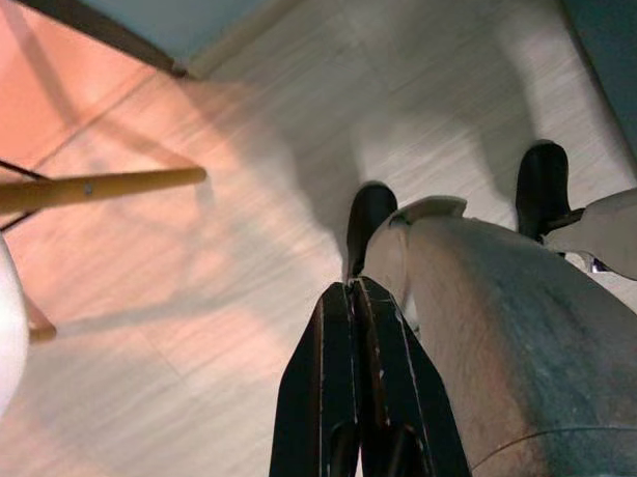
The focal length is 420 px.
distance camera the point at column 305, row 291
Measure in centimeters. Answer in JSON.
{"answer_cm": 63.2}
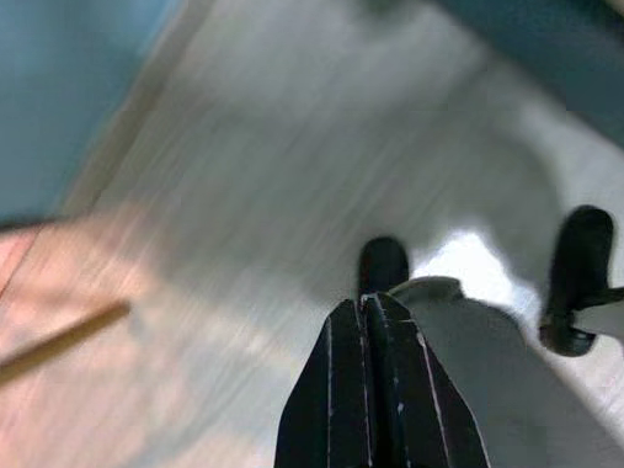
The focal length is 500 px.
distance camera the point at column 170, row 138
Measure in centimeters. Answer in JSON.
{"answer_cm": 62.9}
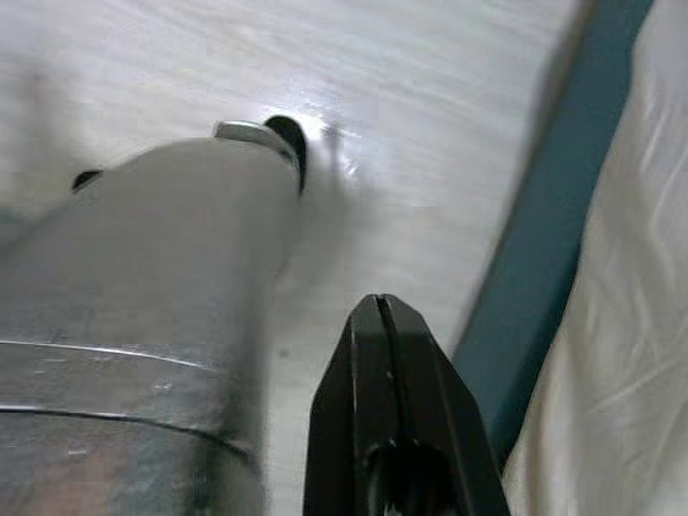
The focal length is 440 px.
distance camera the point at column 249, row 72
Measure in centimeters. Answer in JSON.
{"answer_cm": 52.6}
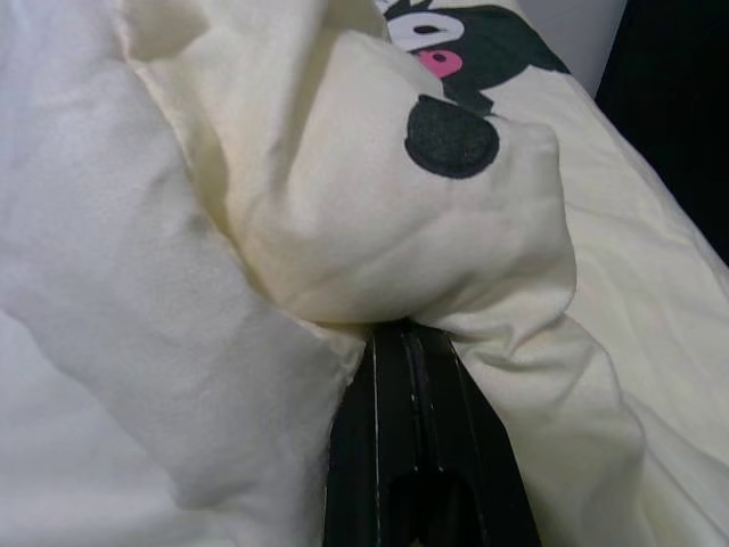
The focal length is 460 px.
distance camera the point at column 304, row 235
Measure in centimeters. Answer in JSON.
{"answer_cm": 8.1}
